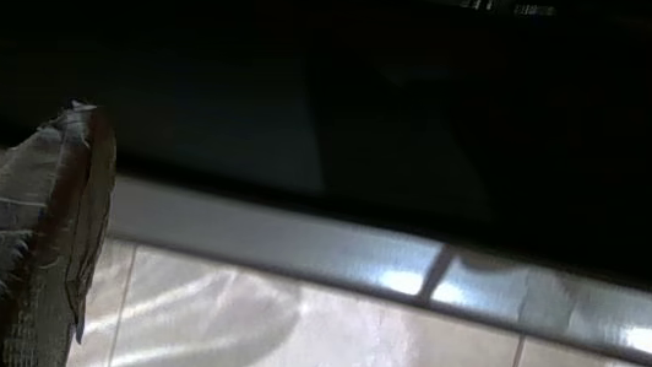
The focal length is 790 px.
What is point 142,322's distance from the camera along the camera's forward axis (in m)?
0.686

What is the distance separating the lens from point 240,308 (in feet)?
2.134

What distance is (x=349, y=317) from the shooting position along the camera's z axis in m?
0.616

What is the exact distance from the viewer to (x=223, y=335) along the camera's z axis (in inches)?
25.83

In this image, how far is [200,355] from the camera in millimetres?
664

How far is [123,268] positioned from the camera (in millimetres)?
699

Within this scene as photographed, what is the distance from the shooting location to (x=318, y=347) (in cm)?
62.4
